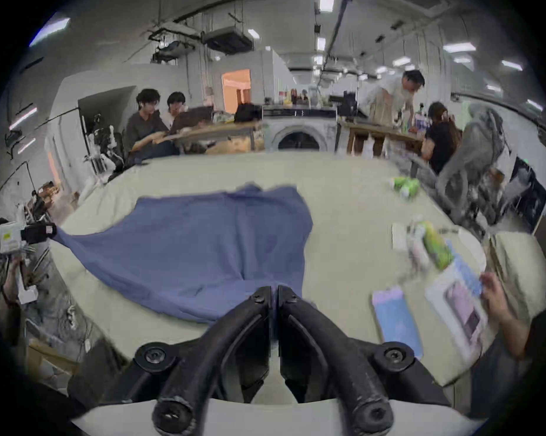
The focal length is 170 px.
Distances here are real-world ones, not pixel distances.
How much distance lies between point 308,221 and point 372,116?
131.8cm

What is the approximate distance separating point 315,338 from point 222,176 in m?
0.725

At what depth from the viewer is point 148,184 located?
71.2cm

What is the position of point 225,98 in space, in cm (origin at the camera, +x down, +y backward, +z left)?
(-451.4, -509.7, 178.7)

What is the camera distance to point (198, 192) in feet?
1.931

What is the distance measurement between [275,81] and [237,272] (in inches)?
262.36

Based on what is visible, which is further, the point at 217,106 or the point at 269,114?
the point at 217,106

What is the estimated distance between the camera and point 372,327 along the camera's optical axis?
205 mm

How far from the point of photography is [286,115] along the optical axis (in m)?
1.136

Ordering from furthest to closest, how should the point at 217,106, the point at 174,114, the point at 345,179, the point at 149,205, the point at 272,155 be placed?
the point at 217,106 > the point at 174,114 > the point at 272,155 > the point at 345,179 > the point at 149,205

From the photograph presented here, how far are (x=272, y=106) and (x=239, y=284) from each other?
1337 mm

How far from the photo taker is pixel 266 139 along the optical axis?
128.9cm

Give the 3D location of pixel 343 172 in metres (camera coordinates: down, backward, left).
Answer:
(-0.204, -0.689, -0.317)

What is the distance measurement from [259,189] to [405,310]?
486 mm

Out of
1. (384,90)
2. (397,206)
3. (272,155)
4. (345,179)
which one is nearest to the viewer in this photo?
(397,206)

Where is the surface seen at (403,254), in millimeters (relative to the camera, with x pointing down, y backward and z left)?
(88, -311, -307)

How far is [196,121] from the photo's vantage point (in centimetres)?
131.3

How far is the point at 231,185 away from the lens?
24.64 inches

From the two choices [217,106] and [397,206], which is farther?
[217,106]

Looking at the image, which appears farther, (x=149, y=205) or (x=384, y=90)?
(x=384, y=90)

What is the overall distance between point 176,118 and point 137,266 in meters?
1.310

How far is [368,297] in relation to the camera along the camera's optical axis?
25.0cm

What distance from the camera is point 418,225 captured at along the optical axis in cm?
32.1
